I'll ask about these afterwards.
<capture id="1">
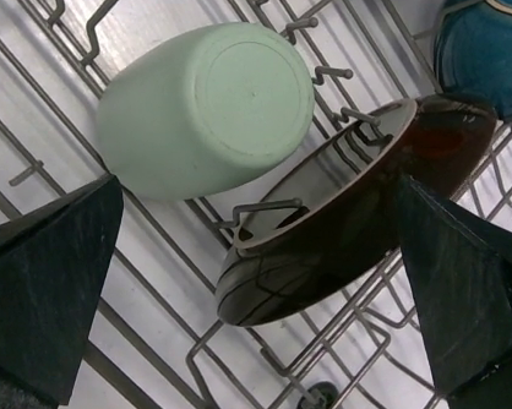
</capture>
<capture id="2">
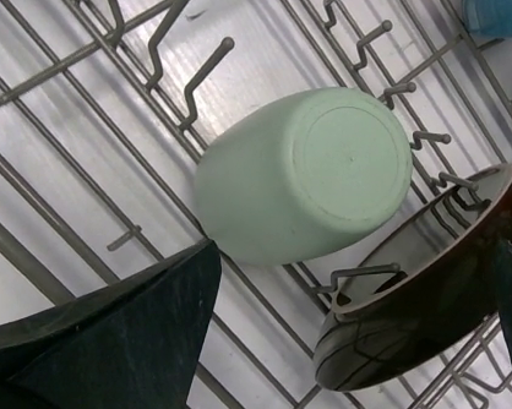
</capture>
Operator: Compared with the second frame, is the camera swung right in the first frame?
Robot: yes
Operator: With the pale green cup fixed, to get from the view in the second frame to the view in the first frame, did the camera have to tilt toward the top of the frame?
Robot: no
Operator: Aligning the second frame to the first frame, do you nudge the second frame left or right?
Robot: left
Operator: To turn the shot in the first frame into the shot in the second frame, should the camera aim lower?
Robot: no
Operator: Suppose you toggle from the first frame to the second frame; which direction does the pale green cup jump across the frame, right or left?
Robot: right
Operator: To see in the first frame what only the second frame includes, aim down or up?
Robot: up
